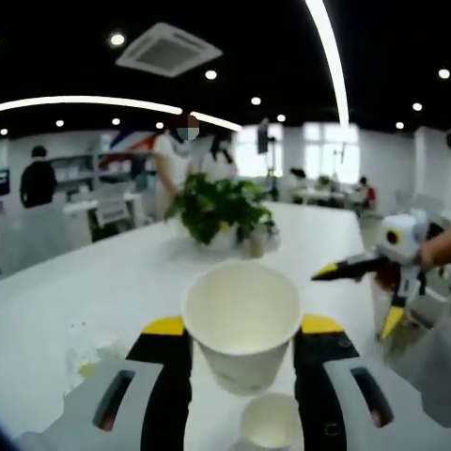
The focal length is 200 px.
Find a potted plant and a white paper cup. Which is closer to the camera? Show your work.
Potted plant: at (226, 209), depth ≈ 67.7 cm
White paper cup: at (241, 309), depth ≈ 11.2 cm
Comparison: 11.2 < 67.7
Answer: white paper cup
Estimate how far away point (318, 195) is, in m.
3.01
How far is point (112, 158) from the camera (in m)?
4.29
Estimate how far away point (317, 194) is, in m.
3.06
